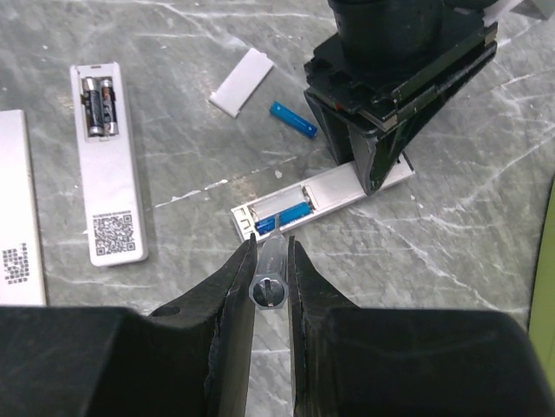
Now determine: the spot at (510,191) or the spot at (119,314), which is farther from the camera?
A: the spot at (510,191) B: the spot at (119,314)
A
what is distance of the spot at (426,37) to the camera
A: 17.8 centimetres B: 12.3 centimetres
A
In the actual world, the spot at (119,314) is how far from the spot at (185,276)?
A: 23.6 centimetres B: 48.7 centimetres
A
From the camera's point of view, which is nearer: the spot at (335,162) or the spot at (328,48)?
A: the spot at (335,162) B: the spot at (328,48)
B
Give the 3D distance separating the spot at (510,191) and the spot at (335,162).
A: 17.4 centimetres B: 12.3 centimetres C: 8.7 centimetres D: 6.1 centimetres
A
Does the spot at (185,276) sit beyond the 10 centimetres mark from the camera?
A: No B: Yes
B
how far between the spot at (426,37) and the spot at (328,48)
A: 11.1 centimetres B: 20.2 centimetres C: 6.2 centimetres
C
